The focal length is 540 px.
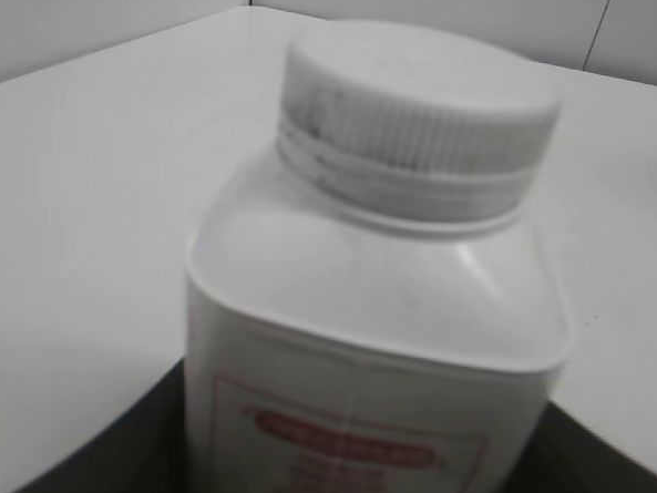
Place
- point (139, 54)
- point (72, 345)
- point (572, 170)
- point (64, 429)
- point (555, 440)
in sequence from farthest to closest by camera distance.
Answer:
1. point (139, 54)
2. point (572, 170)
3. point (72, 345)
4. point (64, 429)
5. point (555, 440)

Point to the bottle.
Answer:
(370, 308)

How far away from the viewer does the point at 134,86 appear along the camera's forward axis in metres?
0.406

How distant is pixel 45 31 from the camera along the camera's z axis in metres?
0.410

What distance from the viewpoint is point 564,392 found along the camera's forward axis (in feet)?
0.664

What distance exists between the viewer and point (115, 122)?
35.0cm

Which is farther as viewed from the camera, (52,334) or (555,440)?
(52,334)

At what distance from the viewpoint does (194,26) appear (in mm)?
574

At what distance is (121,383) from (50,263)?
76mm

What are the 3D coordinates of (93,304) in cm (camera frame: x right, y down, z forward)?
(-9.0, 2.2, 21.1)

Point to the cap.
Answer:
[419, 106]

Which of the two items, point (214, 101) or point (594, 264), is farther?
point (214, 101)

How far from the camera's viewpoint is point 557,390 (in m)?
0.203

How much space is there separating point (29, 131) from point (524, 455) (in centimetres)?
33.0

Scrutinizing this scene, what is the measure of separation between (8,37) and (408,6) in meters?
0.446

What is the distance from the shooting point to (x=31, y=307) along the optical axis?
20.6cm

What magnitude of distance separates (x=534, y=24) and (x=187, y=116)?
0.453 metres

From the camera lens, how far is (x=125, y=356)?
0.629 ft

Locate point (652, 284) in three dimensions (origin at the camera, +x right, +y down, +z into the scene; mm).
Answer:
(158, 18, 269)
